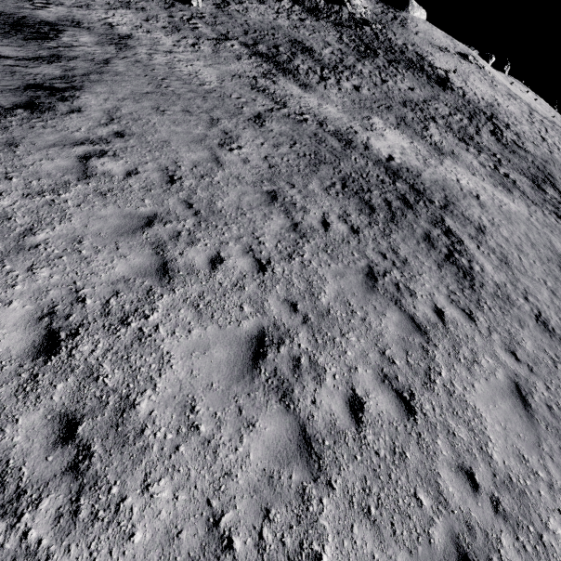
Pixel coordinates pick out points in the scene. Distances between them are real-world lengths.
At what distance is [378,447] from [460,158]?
2260cm

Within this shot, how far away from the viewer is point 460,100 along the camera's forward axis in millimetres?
31018

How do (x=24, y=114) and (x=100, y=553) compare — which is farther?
(x=24, y=114)

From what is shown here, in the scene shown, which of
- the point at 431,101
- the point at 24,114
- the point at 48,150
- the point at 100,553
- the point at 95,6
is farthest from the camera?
the point at 431,101

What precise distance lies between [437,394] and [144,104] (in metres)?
14.0

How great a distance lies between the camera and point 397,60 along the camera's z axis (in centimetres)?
3535

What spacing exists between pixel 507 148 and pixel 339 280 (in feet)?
92.8

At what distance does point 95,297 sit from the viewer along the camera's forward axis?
512 centimetres

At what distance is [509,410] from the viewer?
6.00 meters

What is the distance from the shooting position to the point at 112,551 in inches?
120

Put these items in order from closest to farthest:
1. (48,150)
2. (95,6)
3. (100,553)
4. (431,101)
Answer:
(100,553)
(48,150)
(95,6)
(431,101)

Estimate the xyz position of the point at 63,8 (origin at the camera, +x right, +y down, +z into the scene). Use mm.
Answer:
(-13766, -17251, 18858)

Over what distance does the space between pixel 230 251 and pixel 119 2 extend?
98.8 ft

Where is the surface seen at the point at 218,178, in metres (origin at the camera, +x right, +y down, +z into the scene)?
(-1.98, -3.27, 9.53)

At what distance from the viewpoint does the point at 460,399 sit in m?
5.79

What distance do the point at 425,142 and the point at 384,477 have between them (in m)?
23.0

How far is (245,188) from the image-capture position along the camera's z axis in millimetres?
9571

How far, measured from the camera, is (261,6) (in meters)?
36.1

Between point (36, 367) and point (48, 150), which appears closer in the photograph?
point (36, 367)

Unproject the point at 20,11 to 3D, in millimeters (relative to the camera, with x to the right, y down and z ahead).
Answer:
(-14197, -14712, 16279)

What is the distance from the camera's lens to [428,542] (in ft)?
12.8

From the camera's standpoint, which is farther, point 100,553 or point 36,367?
point 36,367

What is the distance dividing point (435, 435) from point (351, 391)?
1.56 metres
